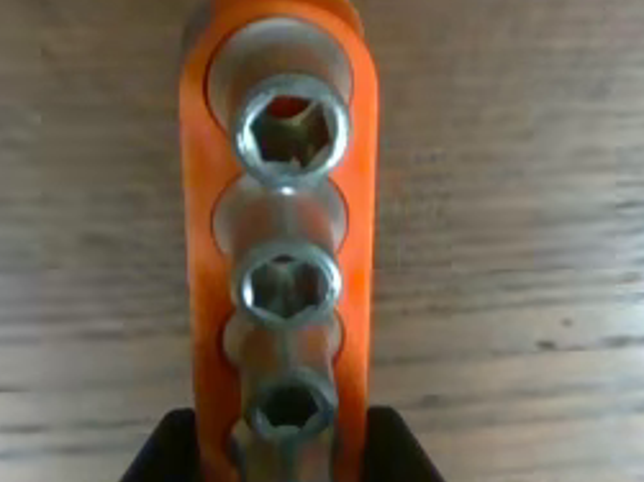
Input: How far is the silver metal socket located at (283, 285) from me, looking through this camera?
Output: Roughly 7.1 centimetres.
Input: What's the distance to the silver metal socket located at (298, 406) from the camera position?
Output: The depth is 7.4 centimetres.
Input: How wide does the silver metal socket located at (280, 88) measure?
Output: I'd estimate 1.2 centimetres.
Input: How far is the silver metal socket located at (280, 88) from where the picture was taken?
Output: Maybe 6.6 centimetres.
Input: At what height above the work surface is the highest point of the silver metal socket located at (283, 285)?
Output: It reaches 2.8 centimetres.
